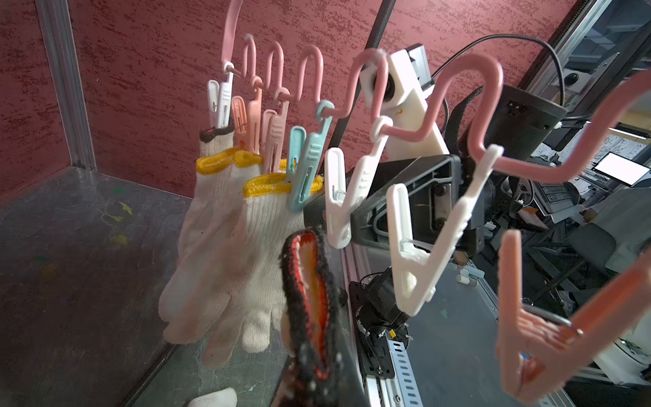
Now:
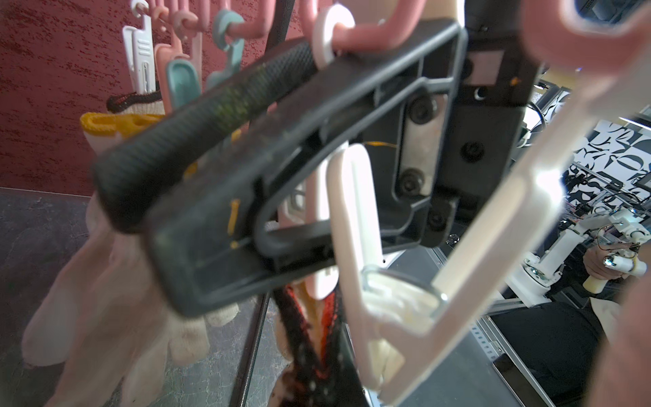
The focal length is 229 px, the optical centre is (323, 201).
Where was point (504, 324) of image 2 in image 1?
[578, 394]
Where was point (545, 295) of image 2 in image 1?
[641, 374]
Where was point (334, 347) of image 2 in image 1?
on the gripper
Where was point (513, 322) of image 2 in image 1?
[591, 397]
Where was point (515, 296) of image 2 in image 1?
[597, 368]
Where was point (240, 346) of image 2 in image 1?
hidden
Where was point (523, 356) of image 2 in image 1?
out of view
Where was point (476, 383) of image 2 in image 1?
out of view
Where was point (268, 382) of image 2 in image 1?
hidden
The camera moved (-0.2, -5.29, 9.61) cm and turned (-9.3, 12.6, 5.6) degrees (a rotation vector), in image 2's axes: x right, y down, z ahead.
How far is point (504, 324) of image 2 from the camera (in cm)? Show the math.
In image 1: (578, 394)
Lens distortion: small, but non-square pixels can throw off triangulation
Depth by eye ≈ 69.0 cm
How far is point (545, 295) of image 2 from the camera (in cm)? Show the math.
In image 1: (641, 374)
Lens distortion: small, but non-square pixels can throw off triangulation
Depth by eye ≈ 81.2 cm
